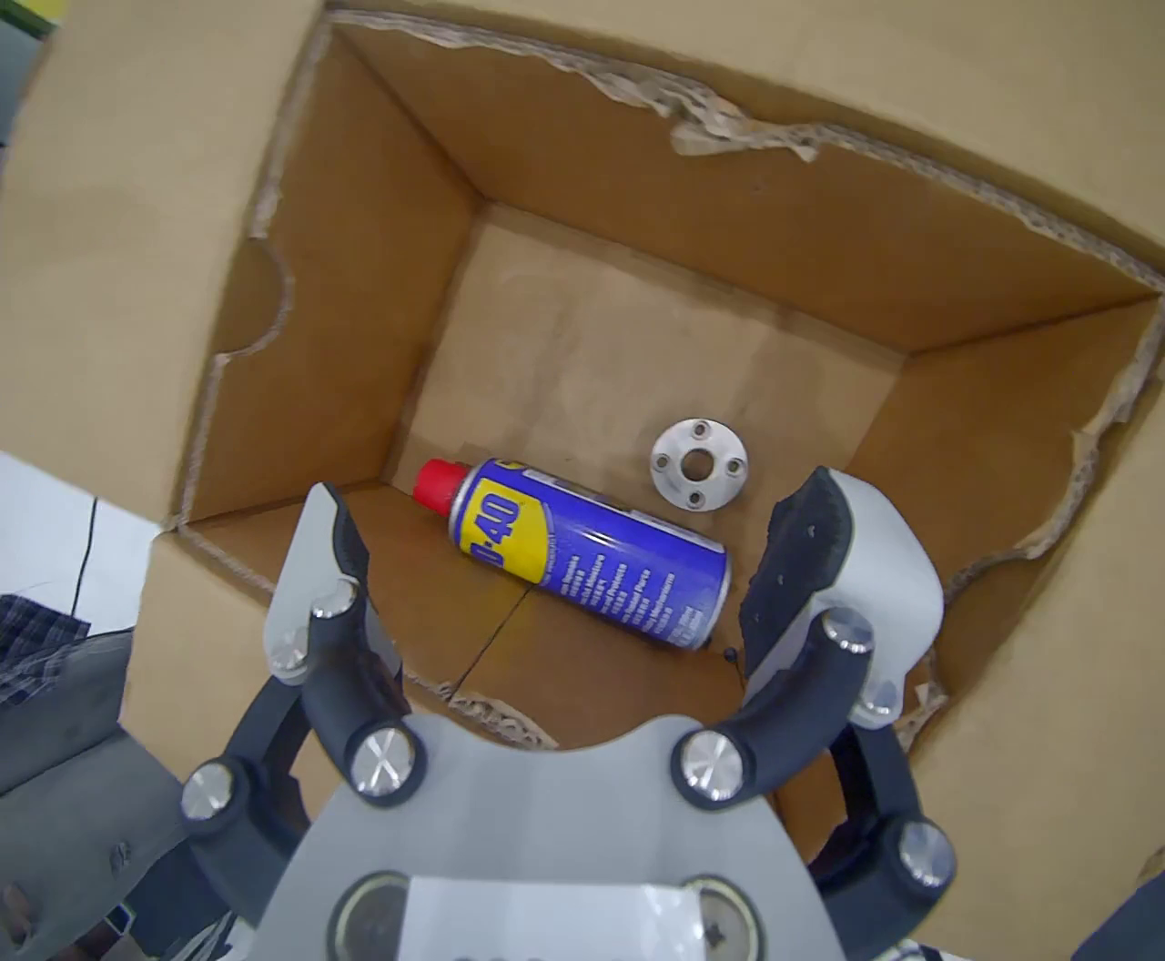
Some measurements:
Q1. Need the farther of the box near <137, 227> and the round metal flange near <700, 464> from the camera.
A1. round metal flange

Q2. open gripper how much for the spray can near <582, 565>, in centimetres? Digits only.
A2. 6.1

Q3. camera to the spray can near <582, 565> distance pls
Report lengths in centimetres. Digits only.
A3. 24.2

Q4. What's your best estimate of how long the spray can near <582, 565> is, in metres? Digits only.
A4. 0.163

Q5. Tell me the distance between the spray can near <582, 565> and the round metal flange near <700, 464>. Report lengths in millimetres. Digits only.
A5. 99

